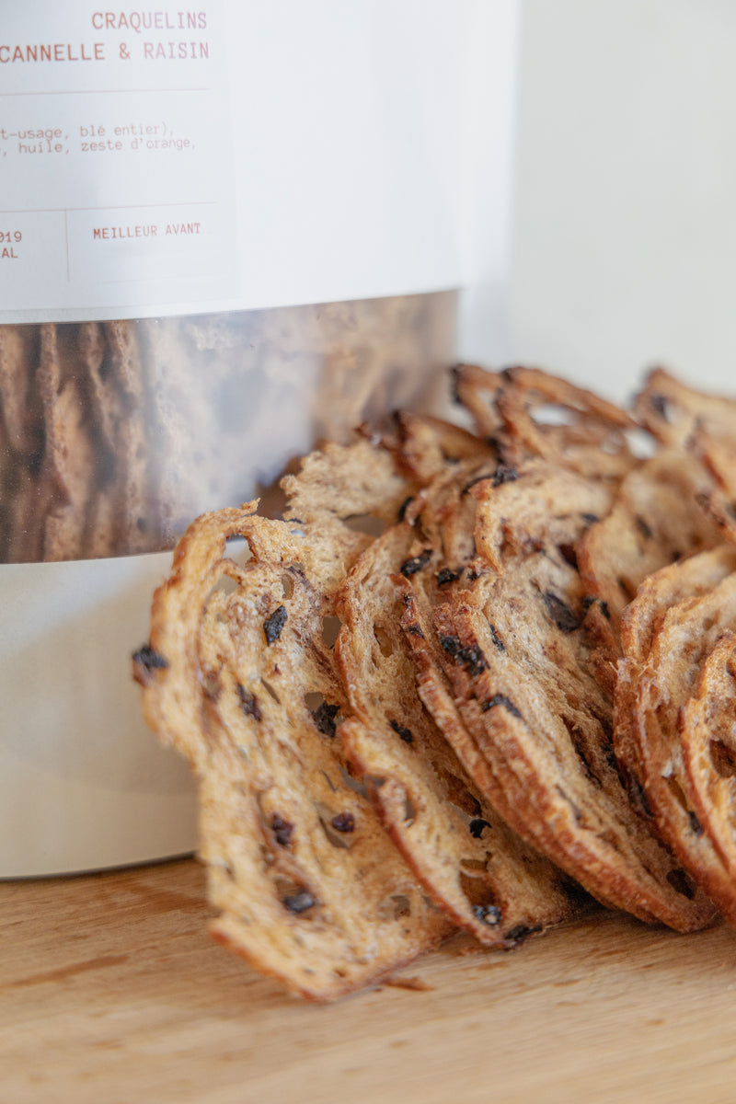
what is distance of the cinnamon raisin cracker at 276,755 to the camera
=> ~23 centimetres
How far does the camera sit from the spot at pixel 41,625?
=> ~25 centimetres
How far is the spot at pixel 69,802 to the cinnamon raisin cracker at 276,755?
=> ~5 centimetres
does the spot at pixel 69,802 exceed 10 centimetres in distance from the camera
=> yes
